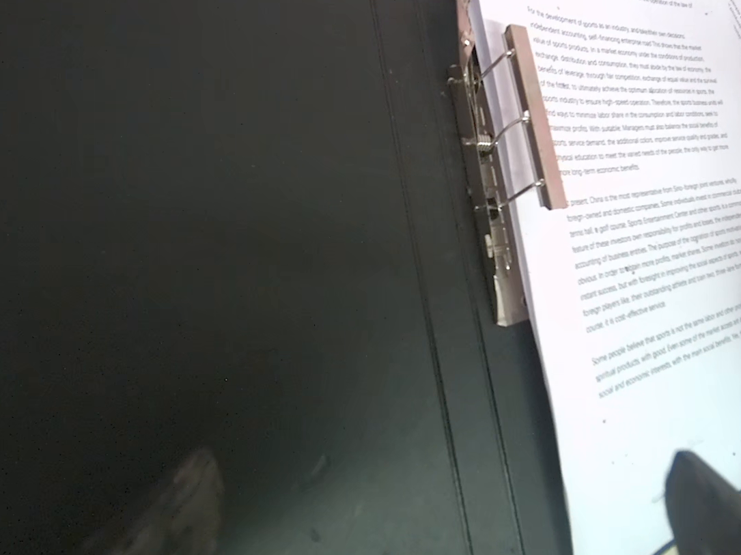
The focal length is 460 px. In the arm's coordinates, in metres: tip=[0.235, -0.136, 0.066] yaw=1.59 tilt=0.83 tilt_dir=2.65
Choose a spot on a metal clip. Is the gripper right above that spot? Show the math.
Metal clip: pixel (497, 145)
Spot straight below the gripper: (346, 431)
Offset right in the image ≈ 0.051 m
Offset up in the image ≈ 0.092 m
Image right, in the arm's axes = (cos(yaw), sin(yaw)) = (cos(1.59), sin(1.59)) = (-0.019, 1.000)
Image up, in the arm's axes = (-sin(yaw), cos(yaw)) = (-1.000, -0.019)
Move = offset right × image right + offset up × image up = 0.051 × (-0.019, 1.000) + 0.092 × (-1.000, -0.019) = (-0.093, 0.049) m
Goal = tip + move = (0.235, -0.136) + (-0.093, 0.049) = (0.142, -0.087) m
Length of the move = √((-0.093)² + 0.049²) = 0.105 m
Lined up (within 0.02 m)? 0.105 ≥ 0.02, so no
